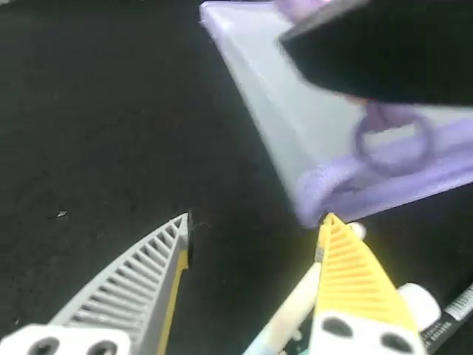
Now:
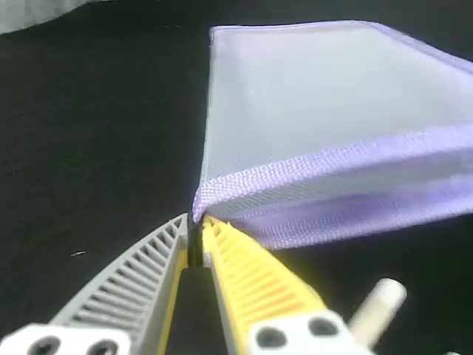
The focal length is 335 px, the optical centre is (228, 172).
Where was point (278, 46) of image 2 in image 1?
[238, 21]
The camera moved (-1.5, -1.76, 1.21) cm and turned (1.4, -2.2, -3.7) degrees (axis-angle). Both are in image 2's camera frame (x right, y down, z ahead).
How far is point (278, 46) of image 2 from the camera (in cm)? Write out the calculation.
Same point in image 1: (238, 21)
Lens distortion: small
Without the rotation = (238, 21) rotated by (-1.4, 2.2, 3.7) degrees = (260, 32)
Shift in x = 260 - 278 = -18 px
Pixels from centre = 260 - 228 = 32 px
Depth = (focal length * move right - pixels from centre * move ahead) / shift = (335 * (-1.5) - 32 * 1.21) / (-18) = (-502.5 - 38.72) / (-18) = -541.22 / (-18) = 30.1 cm
